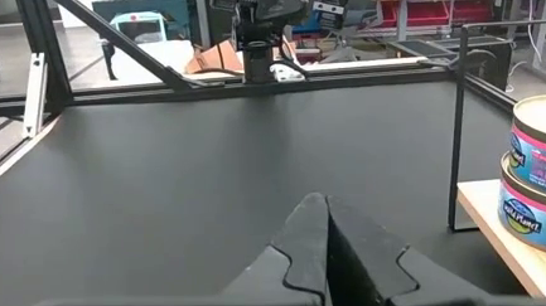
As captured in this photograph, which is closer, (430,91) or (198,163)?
(198,163)

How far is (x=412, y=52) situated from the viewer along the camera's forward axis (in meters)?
2.26

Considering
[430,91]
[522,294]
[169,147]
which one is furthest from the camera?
[430,91]

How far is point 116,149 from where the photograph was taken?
585mm

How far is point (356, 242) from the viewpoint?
7.8 centimetres

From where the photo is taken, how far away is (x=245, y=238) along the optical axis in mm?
385

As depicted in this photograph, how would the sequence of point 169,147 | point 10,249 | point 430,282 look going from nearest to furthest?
point 430,282, point 10,249, point 169,147

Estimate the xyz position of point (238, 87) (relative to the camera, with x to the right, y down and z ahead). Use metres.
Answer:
(-0.060, -0.117, 0.738)

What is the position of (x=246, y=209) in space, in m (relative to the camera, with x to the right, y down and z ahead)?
(-0.026, 0.058, 0.428)

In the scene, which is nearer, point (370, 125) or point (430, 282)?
point (430, 282)

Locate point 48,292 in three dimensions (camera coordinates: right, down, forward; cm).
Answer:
(-18.2, 11.3, 34.4)

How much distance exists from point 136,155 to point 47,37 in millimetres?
320

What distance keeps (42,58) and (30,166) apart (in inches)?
9.48

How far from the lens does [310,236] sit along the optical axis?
81mm

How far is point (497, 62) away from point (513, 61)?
136.4cm

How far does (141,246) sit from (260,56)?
0.44 metres

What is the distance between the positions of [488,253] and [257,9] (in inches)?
14.56

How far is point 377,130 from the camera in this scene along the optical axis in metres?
0.57

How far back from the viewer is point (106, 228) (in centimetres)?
41.6

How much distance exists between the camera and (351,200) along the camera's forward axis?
426mm

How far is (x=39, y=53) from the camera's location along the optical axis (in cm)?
71.0

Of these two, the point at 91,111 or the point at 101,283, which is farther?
the point at 91,111

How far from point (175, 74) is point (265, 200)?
0.40 metres
